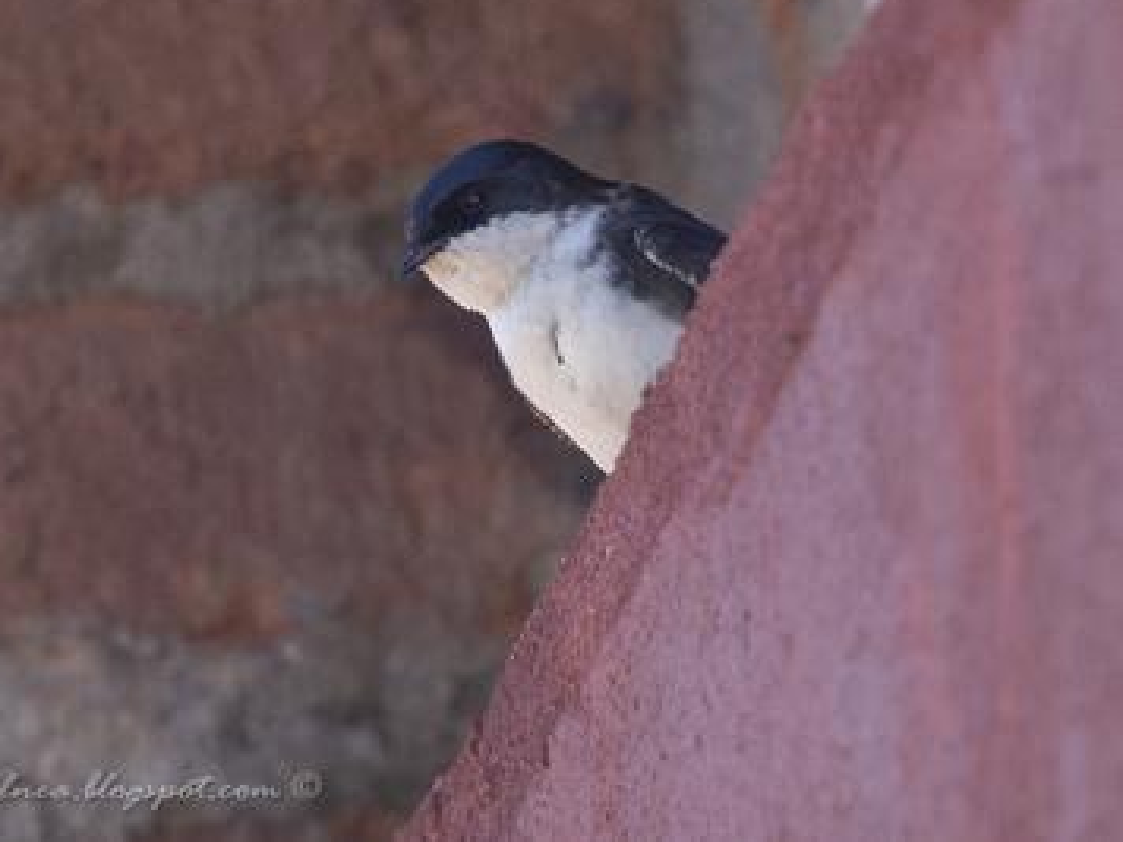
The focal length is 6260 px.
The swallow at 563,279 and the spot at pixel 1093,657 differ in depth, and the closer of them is the spot at pixel 1093,657.
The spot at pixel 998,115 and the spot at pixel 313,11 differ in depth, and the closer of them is the spot at pixel 998,115.
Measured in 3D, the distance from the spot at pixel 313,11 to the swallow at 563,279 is 7 inches.
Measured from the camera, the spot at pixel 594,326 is 51 inches away.
